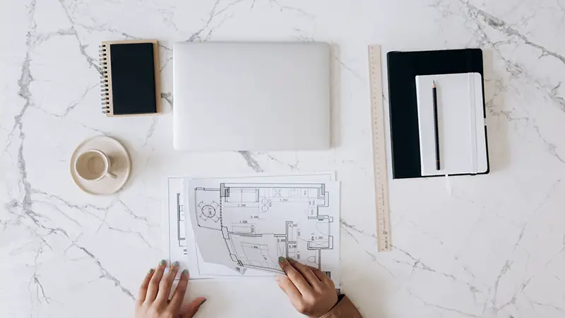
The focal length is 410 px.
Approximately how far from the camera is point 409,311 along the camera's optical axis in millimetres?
972

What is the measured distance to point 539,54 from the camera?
97 cm

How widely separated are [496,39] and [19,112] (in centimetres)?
112

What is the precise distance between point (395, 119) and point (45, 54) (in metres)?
0.82

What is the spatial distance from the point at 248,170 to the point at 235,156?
5cm

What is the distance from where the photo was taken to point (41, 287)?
971mm

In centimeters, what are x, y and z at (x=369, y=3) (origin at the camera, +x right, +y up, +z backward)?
(20, 36, -96)

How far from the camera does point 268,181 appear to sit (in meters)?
0.96

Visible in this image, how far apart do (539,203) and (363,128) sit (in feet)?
1.49

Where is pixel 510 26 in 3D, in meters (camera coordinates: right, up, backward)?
(0.54, 0.31, -0.97)

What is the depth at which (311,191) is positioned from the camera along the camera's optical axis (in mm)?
959

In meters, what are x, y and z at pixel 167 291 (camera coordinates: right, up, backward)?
(-0.26, -0.30, -0.93)

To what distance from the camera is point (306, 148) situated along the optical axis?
926mm

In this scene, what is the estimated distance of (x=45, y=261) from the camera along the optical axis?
3.18 feet

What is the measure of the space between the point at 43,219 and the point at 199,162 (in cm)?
39

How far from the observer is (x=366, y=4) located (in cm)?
96

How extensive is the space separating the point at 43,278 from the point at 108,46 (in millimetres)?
559

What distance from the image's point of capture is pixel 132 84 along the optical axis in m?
0.93
